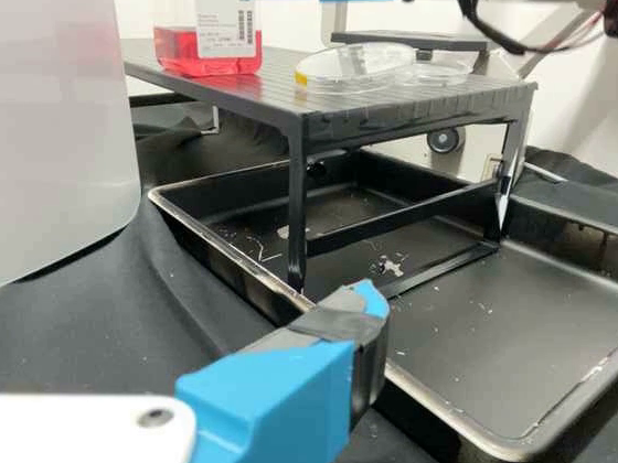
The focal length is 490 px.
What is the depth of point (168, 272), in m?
0.381
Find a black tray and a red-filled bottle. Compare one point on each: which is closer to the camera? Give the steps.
Black tray: pixel (509, 343), depth: about 34.8 cm
Red-filled bottle: pixel (208, 34), depth: about 38.5 cm
Compare the depths: 34.8 < 38.5
Closer to the camera: black tray
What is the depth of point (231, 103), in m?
0.333
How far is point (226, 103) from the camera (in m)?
0.337
